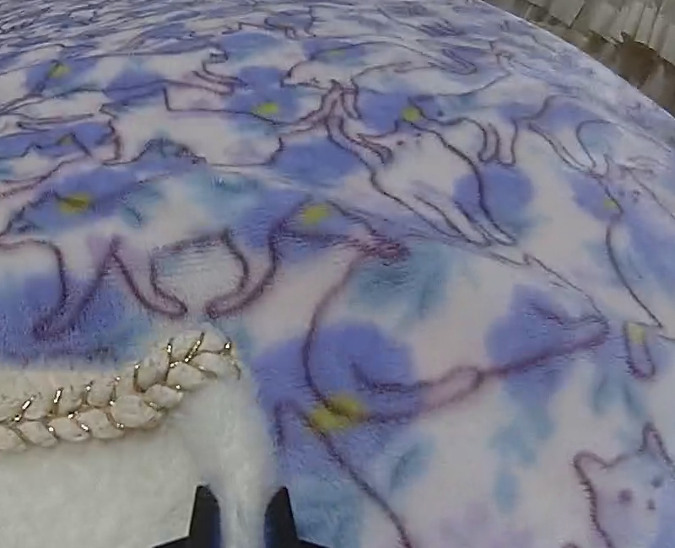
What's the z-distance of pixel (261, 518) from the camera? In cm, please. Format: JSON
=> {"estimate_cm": 9.7}
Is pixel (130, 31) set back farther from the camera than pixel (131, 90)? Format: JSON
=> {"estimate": true}
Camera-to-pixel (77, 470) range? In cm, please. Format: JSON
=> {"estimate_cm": 10.1}
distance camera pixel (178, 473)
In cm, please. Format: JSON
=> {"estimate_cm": 10.5}
